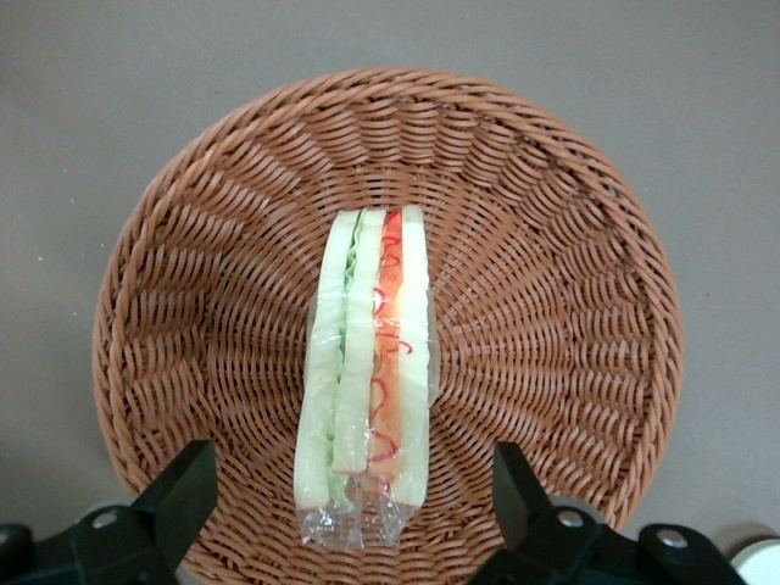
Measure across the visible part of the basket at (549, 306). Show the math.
True size ≈ 28.8 cm
Opposite edges: (94, 326), (680, 326)
Size in the image = 680 − 94 = 586 px
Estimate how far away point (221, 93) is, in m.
0.267
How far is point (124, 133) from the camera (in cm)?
26.6
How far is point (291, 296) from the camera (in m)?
0.269
